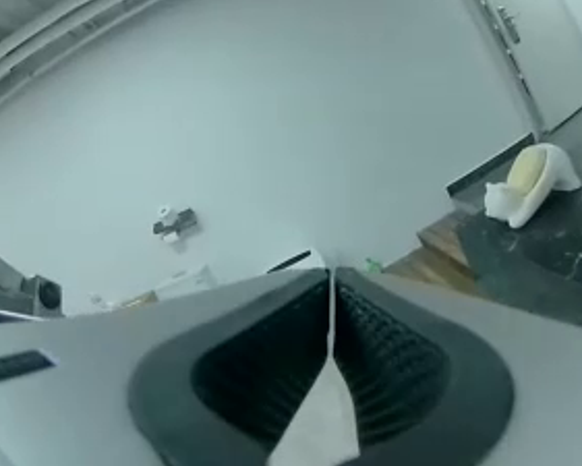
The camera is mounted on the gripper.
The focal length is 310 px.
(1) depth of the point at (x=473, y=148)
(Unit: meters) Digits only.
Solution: 2.04
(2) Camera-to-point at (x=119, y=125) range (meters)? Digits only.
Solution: 2.07
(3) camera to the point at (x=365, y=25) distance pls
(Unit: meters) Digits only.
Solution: 1.84
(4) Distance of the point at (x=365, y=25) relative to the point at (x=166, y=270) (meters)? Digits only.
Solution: 2.27
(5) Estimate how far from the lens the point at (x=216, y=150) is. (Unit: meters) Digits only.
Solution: 2.09
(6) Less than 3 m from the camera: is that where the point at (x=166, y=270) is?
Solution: yep
